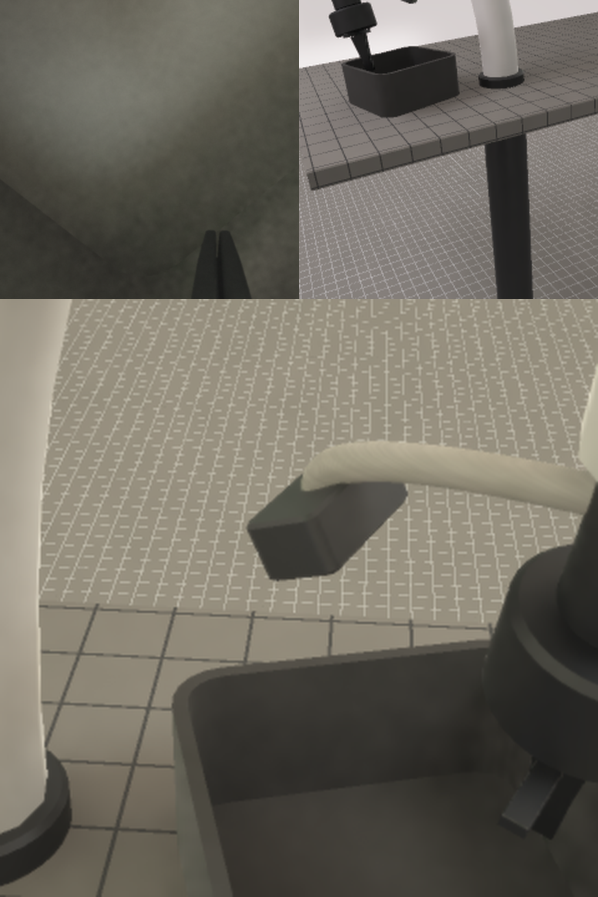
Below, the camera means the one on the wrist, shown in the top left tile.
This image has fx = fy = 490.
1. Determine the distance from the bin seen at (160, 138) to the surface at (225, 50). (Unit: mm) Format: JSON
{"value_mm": 41}
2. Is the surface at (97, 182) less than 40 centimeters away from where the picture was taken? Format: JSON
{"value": true}
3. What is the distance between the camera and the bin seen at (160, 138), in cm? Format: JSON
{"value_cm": 18.5}
